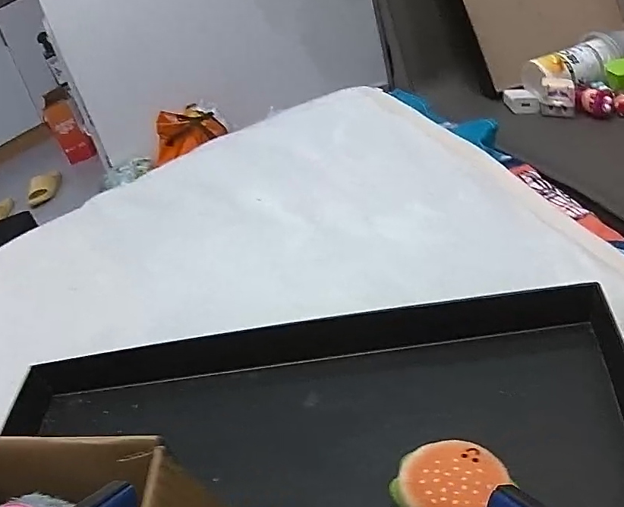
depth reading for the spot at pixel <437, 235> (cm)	42.9
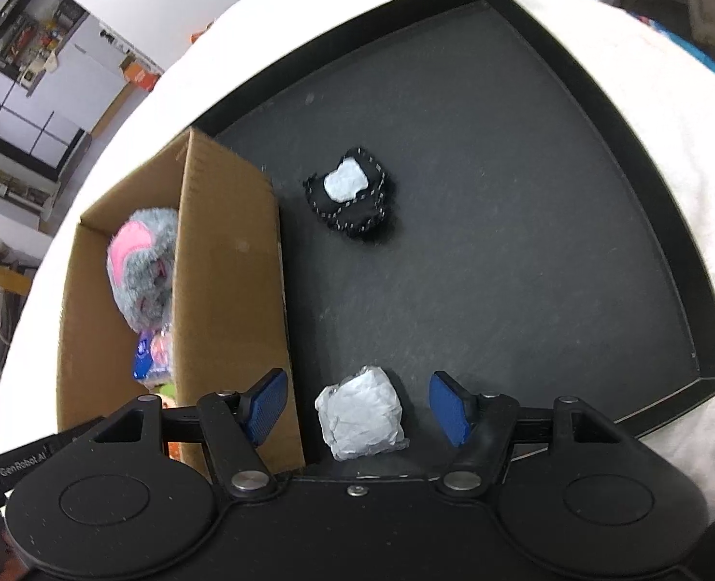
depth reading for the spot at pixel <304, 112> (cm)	26.7
